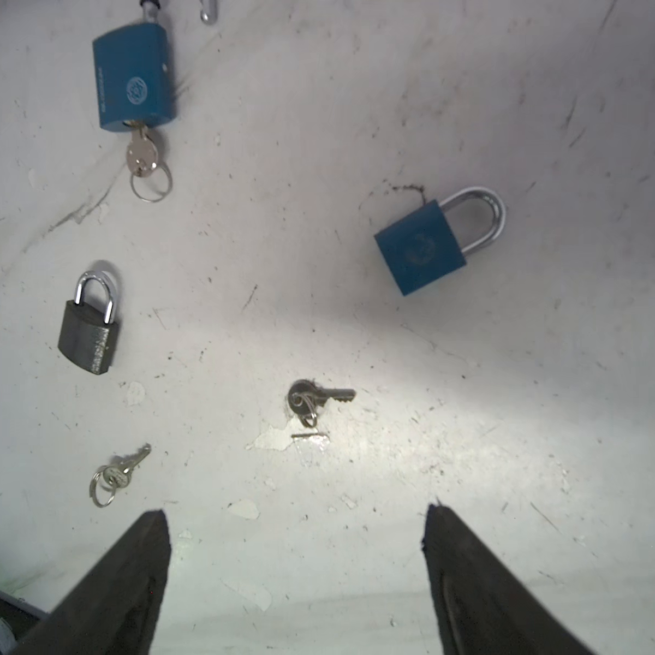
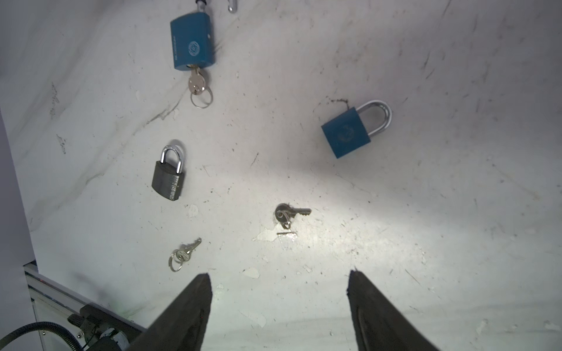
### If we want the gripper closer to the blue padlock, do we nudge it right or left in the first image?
left

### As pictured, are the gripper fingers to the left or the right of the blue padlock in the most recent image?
right

